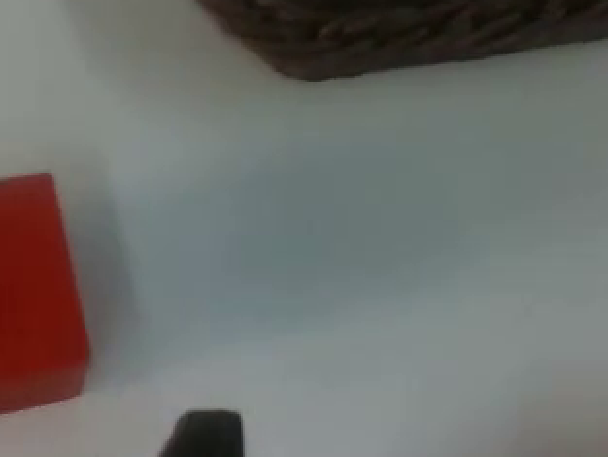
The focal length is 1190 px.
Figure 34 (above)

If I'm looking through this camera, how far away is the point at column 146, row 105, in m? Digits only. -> 0.360
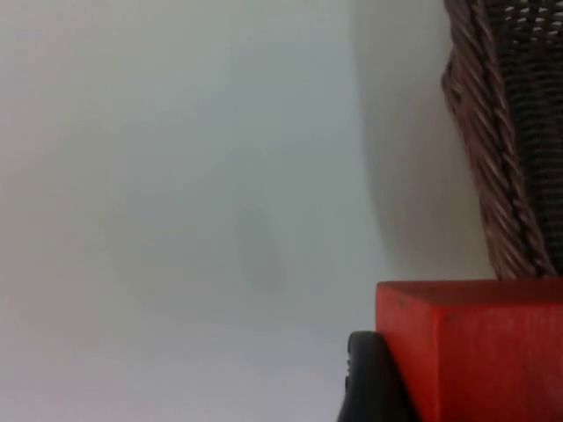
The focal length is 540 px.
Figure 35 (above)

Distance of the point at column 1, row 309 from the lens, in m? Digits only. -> 0.245
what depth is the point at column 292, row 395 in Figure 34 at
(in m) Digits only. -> 0.339
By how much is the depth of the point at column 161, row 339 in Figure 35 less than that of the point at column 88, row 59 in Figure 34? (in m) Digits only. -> 0.111
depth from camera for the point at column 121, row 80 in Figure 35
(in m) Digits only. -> 0.286
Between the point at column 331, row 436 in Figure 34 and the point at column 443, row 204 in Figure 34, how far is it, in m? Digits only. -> 0.082
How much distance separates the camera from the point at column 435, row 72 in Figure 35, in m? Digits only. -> 0.313
